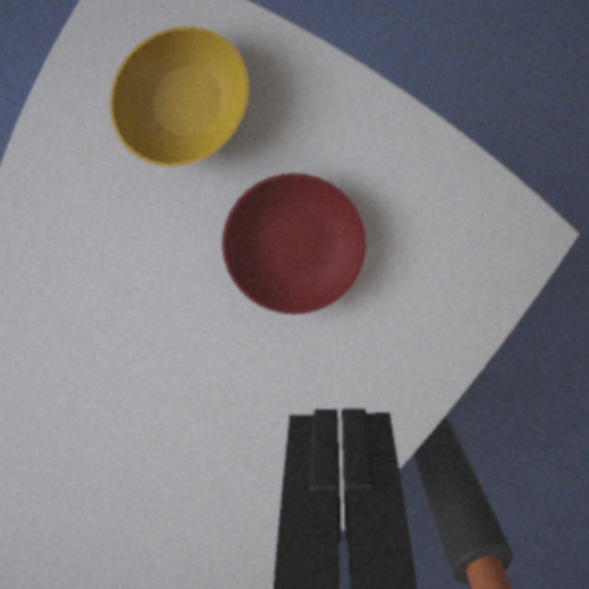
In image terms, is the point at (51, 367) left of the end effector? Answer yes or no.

Yes.

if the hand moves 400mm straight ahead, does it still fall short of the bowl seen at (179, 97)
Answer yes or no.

No.

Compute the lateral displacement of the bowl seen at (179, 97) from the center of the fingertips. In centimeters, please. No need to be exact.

Left 13cm.

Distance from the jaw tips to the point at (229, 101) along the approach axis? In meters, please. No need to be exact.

0.27m.

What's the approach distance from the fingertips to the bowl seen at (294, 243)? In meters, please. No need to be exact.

0.26m.

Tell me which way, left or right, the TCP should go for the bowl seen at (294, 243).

Left.

